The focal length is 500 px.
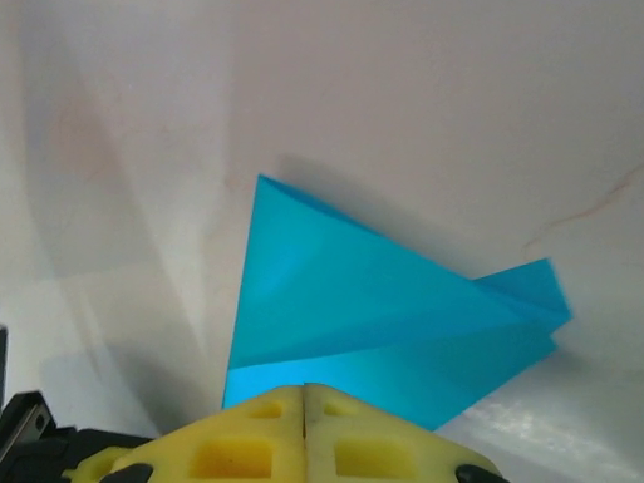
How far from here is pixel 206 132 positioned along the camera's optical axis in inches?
6.71

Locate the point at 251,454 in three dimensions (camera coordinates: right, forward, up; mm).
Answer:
(-10, 72, -31)

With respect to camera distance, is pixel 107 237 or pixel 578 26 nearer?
pixel 578 26

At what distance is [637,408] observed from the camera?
9.2cm

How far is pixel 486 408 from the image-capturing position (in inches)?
4.41

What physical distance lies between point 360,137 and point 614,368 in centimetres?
7.5

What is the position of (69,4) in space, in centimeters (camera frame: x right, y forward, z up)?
(-12.6, 23.6, 11.8)

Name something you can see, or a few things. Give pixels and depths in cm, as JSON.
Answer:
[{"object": "paper", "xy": [375, 310], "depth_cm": 12.4}]

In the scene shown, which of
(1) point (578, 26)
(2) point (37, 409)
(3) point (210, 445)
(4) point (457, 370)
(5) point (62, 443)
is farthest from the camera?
(2) point (37, 409)

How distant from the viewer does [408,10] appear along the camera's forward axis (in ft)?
0.373

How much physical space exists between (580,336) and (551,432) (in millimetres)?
22

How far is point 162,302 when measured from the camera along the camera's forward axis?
0.669 feet

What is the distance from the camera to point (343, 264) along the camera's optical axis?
0.130 meters

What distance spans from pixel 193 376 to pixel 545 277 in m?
0.141

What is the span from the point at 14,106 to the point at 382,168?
293mm

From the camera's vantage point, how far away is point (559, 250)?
98 mm

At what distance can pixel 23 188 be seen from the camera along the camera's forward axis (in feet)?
1.027

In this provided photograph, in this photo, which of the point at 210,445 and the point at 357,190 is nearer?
the point at 210,445
